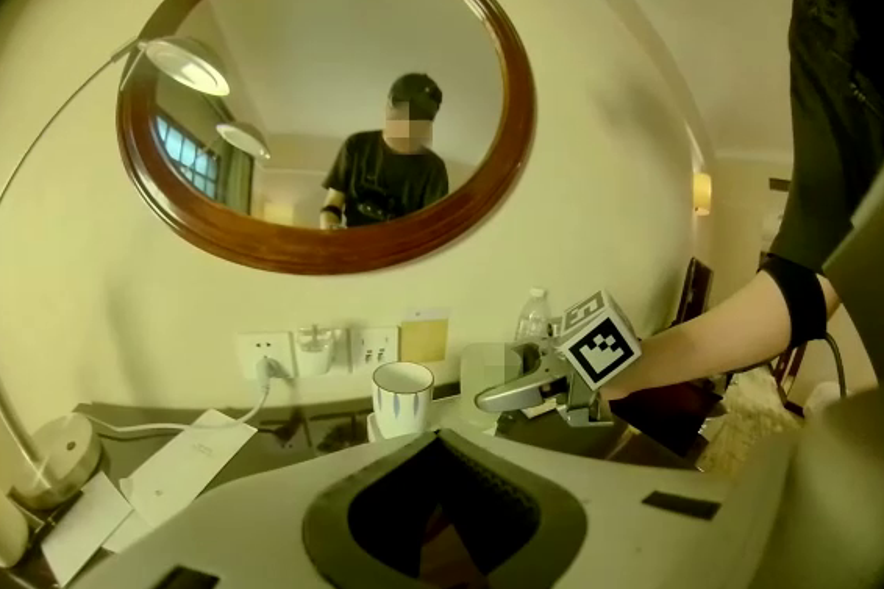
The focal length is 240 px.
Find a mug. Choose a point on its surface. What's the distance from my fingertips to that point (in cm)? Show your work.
Where the fingertips would meet: at (449, 421), depth ~ 11.0 cm
Mug: at (403, 394), depth ~ 25.9 cm
Forward = object depth - fingertip depth = 25.9 - 11.0 = 14.9 cm
Right of the fingertips ~ -4.1 cm
Down from the fingertips ~ 4.0 cm
Distance = sqrt(forward**2 + right**2 + down**2) = sqrt(14.9**2 + (-4.1)**2 + 4.0**2) = 16.0 cm
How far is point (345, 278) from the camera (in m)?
0.38
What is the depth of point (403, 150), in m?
0.35
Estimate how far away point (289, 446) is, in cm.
29.7
